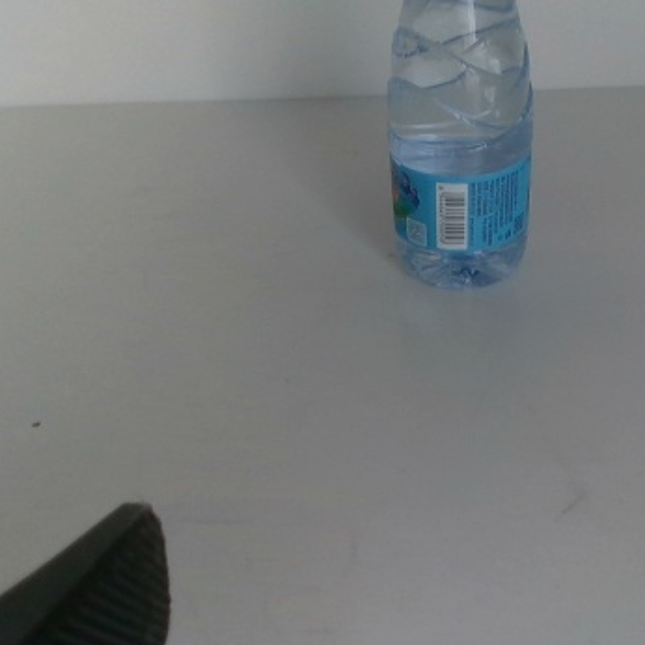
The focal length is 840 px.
Measured against the claw, the bottle lies right.
Along the tool axis, the bottle sits beyond the tool tip by 275 mm.
